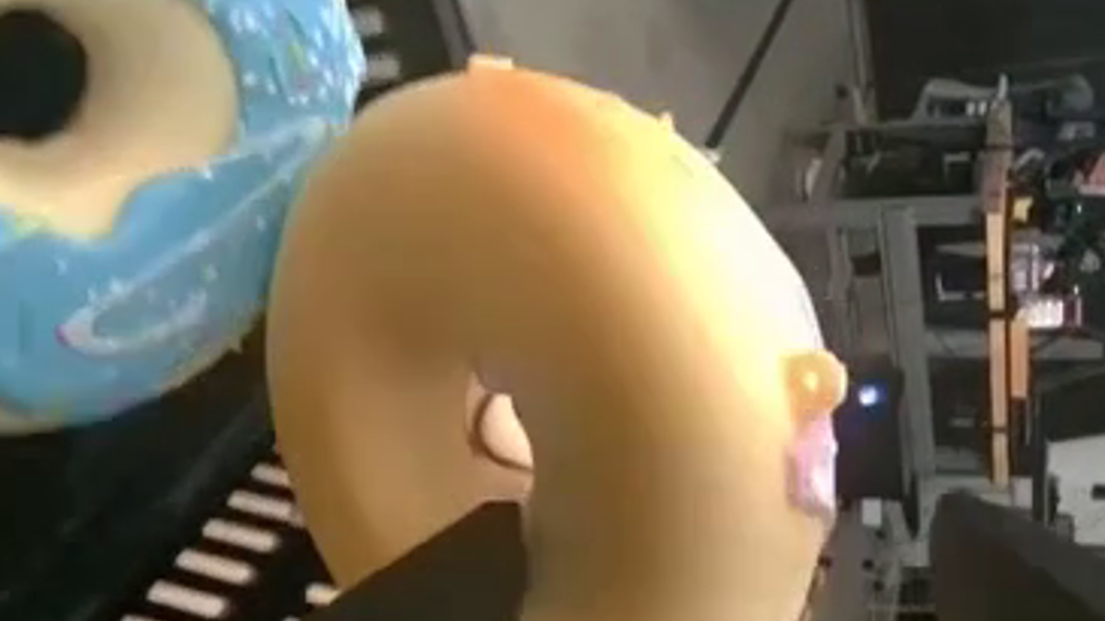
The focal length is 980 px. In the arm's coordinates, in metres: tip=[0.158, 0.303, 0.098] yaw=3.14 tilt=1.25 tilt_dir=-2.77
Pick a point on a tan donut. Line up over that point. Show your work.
Tan donut: at (555, 407)
Going straight down, the gripper lands at: (62, 502)
Offset right in the picture ≈ -0.015 m (as if seen from straight overhead; perspective puts the point's pixel right of the landing spot)
Offset up in the picture ≈ 0.016 m
Picture right, in the arm's axes = (cos(yaw), sin(yaw)) = (cos(3.14), sin(3.14)) = (-1.000, 0.002)
Picture up, in the arm's axes = (-sin(yaw), cos(yaw)) = (-0.002, -1.000)
Move = offset right × picture right + offset up × picture up = -0.015 × (-1.000, 0.002) + 0.016 × (-0.002, -1.000) = (0.015, -0.016) m
Target = tip + move = (0.158, 0.303) + (0.015, -0.016) = (0.173, 0.287) m
Length of the move = √(0.015² + (-0.016)²) = 0.022 m
Already lined up (within 0.02 m)? 0.022 ≥ 0.02, so no
